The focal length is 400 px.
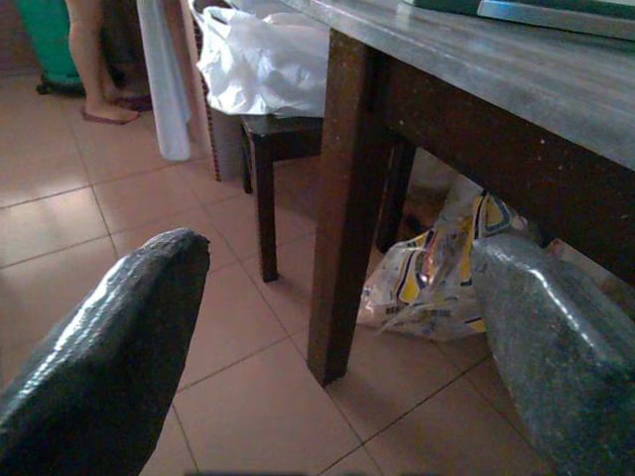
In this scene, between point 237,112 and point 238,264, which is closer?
point 237,112

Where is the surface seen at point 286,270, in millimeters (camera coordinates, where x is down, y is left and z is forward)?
(94, 90, 1076)

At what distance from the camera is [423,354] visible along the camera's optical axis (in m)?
0.912

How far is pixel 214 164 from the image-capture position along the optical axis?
51.77 inches

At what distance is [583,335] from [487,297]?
0.032 m

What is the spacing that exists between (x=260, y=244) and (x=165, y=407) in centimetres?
89.5

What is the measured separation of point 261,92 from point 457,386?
737mm

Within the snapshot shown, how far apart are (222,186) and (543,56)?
1.144 metres

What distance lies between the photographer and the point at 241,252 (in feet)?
3.653

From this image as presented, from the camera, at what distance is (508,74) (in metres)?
0.255

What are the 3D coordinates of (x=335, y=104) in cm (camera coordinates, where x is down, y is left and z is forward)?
(-14.5, -1.8, 44.4)

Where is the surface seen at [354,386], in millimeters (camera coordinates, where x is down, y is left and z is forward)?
(321, -74, 852)

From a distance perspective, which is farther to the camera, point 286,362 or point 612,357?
point 286,362

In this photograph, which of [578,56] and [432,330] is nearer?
[578,56]

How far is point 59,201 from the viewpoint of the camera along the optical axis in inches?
48.48

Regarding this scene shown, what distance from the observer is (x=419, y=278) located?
90.5cm

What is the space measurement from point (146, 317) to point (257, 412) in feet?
2.679

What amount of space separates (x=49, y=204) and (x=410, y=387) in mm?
1167

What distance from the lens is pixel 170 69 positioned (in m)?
1.239

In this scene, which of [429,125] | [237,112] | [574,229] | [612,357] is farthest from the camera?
[237,112]

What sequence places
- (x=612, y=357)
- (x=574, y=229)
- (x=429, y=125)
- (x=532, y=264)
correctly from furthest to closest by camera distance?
1. (x=429, y=125)
2. (x=574, y=229)
3. (x=532, y=264)
4. (x=612, y=357)

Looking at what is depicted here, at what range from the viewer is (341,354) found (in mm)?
791

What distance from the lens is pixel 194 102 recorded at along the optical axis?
1.295 m
